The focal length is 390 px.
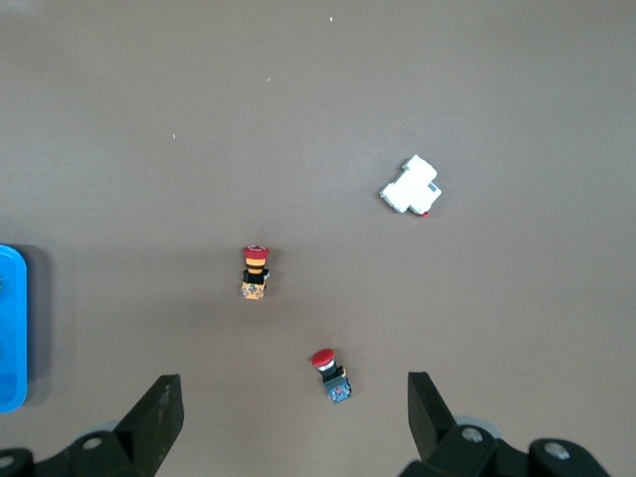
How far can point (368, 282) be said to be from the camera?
1.992 ft

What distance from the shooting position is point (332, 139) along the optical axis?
585 mm

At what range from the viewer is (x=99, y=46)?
569 millimetres

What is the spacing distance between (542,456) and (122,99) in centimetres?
65.5

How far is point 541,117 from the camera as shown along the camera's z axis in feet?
1.91

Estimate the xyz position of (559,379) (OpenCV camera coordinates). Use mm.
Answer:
(394, 228, 625)

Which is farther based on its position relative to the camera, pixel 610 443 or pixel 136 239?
pixel 610 443

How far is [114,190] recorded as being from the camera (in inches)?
23.24

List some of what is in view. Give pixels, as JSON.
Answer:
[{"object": "tray", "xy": [11, 328]}]

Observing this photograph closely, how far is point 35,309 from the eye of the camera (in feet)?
2.00

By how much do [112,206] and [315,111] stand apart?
0.34m

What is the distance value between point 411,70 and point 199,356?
1.824 ft

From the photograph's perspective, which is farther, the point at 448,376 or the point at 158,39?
the point at 448,376

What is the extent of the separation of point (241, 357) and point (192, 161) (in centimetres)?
31.9

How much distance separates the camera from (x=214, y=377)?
62.2 cm

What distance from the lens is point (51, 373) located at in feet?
2.03

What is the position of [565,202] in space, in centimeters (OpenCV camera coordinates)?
(38.3, -5.9, 59.5)

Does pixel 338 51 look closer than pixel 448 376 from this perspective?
Yes
